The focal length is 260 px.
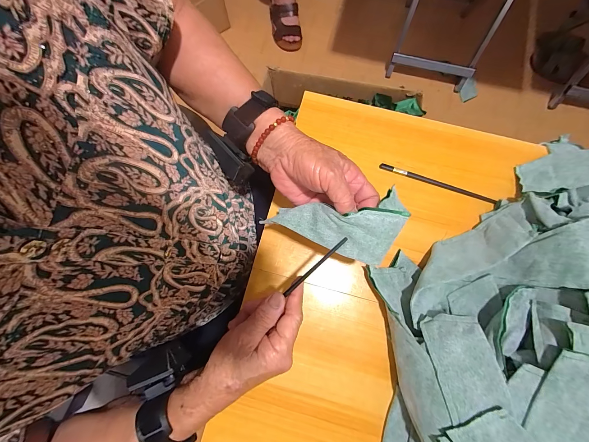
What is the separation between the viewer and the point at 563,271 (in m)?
0.30

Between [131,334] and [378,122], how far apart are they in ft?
1.38

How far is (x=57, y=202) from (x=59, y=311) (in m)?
0.08

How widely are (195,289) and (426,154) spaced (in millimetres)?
377

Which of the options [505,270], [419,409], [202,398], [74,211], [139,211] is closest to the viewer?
[74,211]

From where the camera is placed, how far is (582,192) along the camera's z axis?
0.36m

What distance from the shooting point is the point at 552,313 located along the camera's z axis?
0.29 meters

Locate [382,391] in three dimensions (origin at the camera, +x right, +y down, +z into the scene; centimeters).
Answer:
(11.5, 22.2, 34.0)

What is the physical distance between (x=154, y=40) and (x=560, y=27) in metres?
1.52

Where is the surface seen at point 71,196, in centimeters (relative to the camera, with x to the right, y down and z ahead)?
(-14.5, -1.6, 16.9)

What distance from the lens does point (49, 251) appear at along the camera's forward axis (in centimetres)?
16.7

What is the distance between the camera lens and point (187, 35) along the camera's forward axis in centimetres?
26.7

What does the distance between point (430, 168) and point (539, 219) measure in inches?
5.74

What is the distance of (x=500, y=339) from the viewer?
0.30 metres

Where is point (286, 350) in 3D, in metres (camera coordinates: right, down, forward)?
(-0.008, 0.131, 0.264)

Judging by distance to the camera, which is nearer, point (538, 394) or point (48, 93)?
point (48, 93)

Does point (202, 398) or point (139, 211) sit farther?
point (202, 398)

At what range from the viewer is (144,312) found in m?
0.24

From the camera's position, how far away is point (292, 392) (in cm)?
34.7

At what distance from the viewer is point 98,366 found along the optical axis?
0.23 meters

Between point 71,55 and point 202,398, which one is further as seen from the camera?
point 202,398

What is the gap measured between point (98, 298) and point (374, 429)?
1.159 feet

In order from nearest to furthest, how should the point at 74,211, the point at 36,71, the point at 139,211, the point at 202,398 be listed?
the point at 36,71 → the point at 74,211 → the point at 139,211 → the point at 202,398
